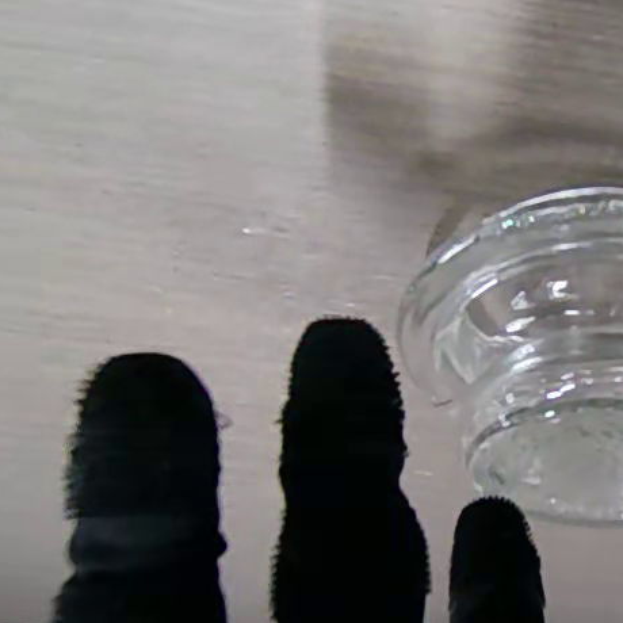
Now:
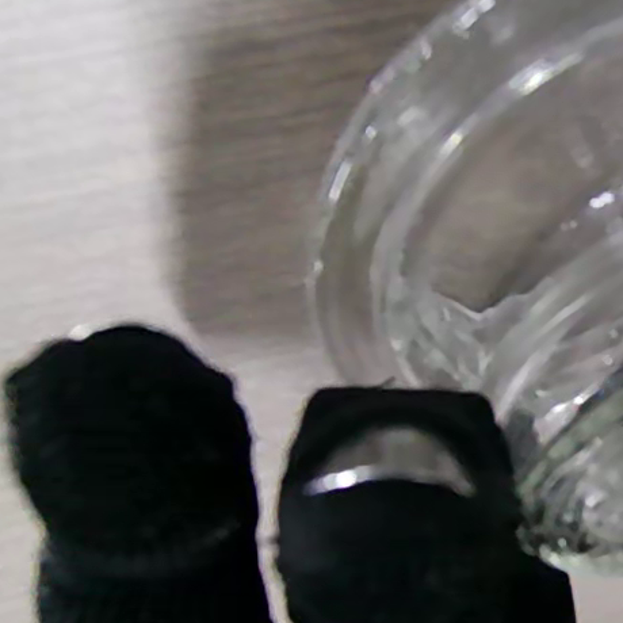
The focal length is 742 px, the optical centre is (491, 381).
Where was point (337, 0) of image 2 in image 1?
[589, 24]
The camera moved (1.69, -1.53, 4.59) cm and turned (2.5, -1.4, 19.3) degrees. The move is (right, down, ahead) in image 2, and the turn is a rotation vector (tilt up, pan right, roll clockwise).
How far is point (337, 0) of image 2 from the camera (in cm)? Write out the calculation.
Match in image 1: (589, 24)
Lens distortion: small
Without the rotation = (589, 24) rotated by (-2.5, 1.4, -19.3) degrees = (489, 47)
Parallax in x = 489 − 337 = 152 px
Pixels from centre = 489 − 491 = -2 px
Depth = (focal length × move right − pixels from centre × move ahead) ÷ parallax = (742 × 1.69 − (-2) × 4.59) ÷ 152 = (1253.98 − (-9.18)) ÷ 152 = 1263.16 ÷ 152 = 8.3 cm
